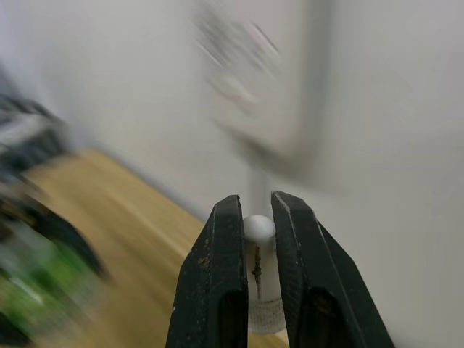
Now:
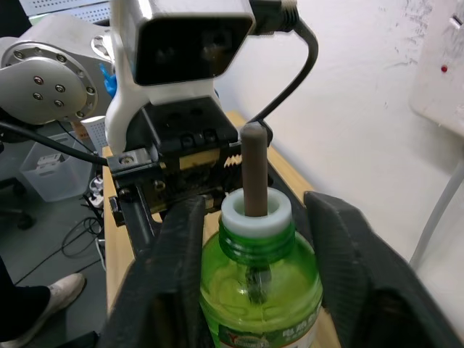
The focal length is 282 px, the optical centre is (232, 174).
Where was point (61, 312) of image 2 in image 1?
out of view
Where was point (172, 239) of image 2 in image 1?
on the gripper
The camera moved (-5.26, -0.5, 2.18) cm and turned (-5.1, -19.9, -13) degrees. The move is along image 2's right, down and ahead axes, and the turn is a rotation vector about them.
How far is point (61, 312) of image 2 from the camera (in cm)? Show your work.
In image 1: out of view, so can't triangulate
Estimated depth ≈ 90.2 cm
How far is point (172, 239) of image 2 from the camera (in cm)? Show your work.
In image 1: it moves with the camera, so can't triangulate
Estimated depth ≈ 6.9 cm
